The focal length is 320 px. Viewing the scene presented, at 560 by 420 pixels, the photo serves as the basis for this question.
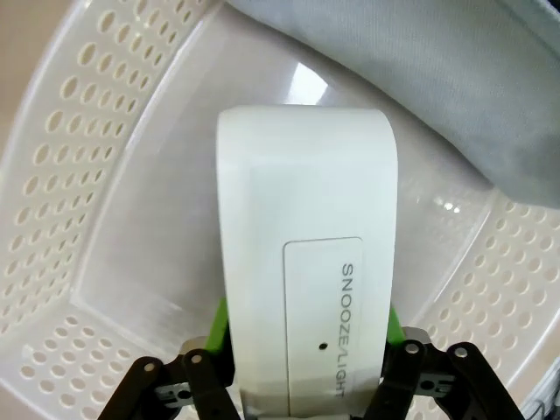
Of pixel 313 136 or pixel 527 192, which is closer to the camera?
pixel 313 136

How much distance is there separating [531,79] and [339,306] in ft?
0.324

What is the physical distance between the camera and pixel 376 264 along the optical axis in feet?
0.269

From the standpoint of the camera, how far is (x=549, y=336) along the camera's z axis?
9.7 centimetres

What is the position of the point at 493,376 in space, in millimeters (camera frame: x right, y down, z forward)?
(64, 46, 75)

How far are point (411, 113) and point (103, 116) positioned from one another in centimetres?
14.6

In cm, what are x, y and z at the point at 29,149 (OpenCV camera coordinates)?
(-8.2, -2.5, 7.5)

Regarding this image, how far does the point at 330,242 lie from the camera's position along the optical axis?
0.259 feet

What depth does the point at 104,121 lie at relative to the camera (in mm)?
112

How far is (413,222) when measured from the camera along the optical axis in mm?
162

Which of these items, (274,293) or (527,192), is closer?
(274,293)

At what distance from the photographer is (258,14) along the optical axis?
0.386 feet

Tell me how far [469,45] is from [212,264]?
149 millimetres

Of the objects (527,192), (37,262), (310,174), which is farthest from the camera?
(527,192)

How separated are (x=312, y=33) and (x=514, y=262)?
0.481ft

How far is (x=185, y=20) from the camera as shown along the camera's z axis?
0.121 meters

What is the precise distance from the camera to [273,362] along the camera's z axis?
0.283 ft

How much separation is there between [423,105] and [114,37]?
5.03 inches

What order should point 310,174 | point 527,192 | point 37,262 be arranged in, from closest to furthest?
point 310,174 → point 37,262 → point 527,192

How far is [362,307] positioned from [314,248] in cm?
2.3

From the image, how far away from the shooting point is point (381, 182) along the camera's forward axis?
0.078 meters

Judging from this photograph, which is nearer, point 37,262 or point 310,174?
point 310,174

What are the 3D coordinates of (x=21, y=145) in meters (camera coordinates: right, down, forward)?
(-0.082, -0.025, 0.071)
